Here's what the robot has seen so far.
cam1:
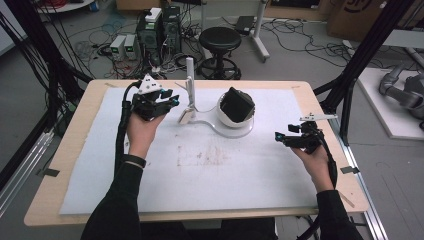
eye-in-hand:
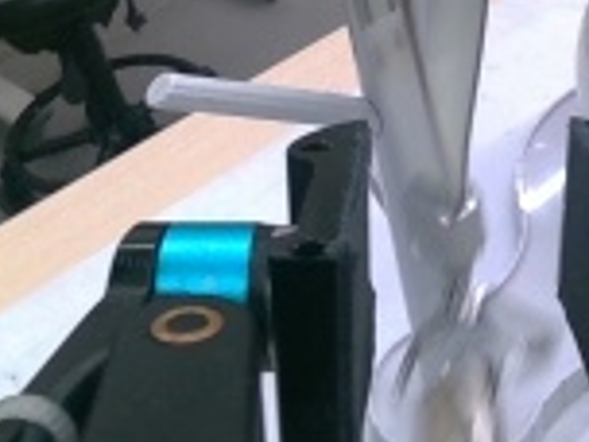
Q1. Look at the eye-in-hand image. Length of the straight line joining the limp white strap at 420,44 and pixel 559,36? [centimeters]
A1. 29.9 cm

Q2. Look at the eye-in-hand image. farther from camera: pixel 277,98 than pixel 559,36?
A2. no

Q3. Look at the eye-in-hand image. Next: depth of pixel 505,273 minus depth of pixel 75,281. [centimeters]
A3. -6.2 cm

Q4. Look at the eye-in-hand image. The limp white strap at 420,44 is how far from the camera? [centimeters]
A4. 15.6 cm

